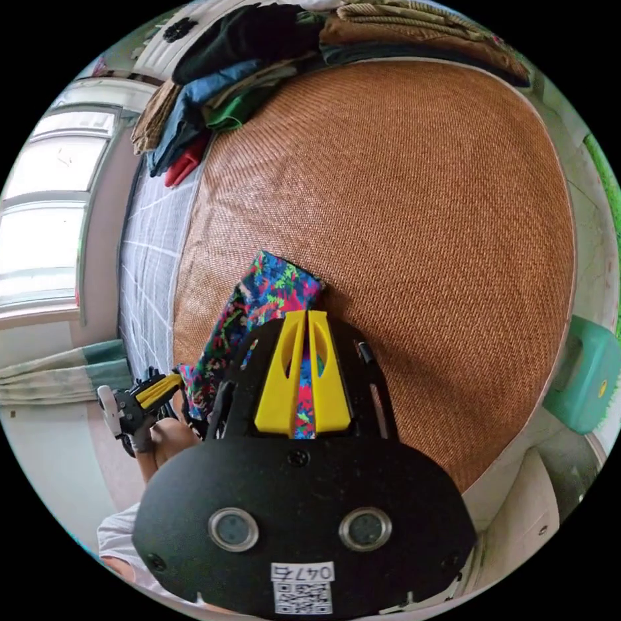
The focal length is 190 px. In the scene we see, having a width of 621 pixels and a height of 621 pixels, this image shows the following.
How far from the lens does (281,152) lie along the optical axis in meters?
0.265

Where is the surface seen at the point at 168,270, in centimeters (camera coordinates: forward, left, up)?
(50.9, 47.2, 13.6)

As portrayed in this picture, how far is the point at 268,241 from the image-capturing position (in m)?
0.275

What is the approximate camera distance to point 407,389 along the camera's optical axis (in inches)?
6.82

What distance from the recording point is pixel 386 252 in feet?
0.615

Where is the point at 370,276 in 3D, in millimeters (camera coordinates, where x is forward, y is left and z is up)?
(196, -66, 38)

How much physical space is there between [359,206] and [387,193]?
38mm

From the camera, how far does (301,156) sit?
24.4cm

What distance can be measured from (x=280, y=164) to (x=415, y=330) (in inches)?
12.99

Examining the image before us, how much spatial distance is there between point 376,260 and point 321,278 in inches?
2.77

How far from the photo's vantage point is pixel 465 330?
0.145 m

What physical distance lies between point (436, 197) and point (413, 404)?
0.229 m

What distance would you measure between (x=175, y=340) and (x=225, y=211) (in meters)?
0.399

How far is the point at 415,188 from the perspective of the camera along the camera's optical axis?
0.546 feet

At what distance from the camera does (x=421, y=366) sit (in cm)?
16.7

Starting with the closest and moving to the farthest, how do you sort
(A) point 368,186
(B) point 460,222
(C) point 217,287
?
1. (B) point 460,222
2. (A) point 368,186
3. (C) point 217,287

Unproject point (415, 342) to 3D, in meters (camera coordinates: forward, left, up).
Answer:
(0.172, -0.108, -0.032)

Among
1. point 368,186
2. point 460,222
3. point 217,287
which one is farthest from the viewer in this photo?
point 217,287

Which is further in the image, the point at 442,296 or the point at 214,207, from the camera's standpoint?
the point at 214,207

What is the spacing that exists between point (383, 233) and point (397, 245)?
0.85 inches

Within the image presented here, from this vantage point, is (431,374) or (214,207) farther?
(214,207)

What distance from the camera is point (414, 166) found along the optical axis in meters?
0.163

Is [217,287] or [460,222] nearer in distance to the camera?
[460,222]
